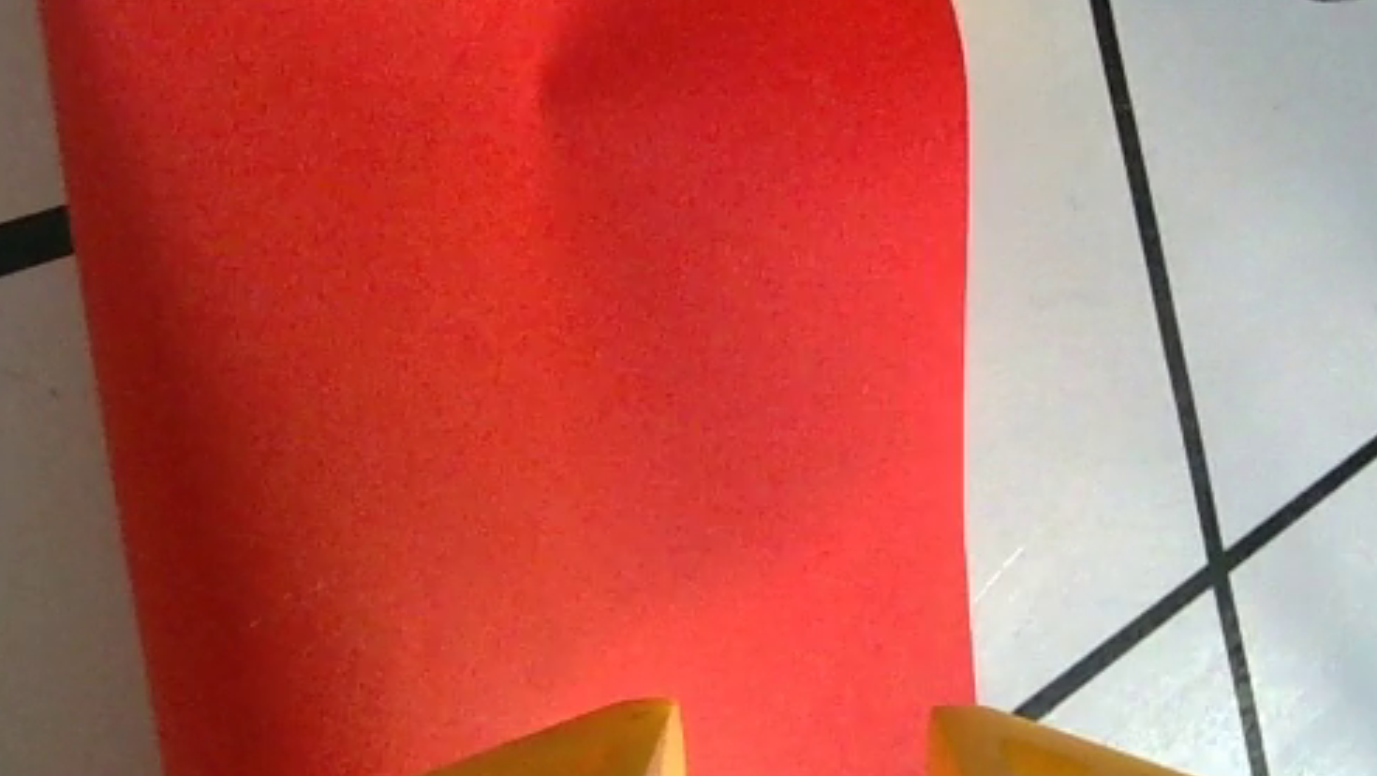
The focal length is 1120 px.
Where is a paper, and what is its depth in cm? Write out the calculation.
Location: (507, 234)
Endpoints: (83, 293), (965, 284)
Apparent span = sqrt((965 - 83)^2 + (293 - 284)^2) = 882 px
Actual span: about 9.5 cm
Depth = focal length * actual span / apparent span = 1120 * 9.5 / 882 = 12.1 cm
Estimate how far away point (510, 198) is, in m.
0.11
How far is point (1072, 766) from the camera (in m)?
0.08
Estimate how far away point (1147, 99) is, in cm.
15.8
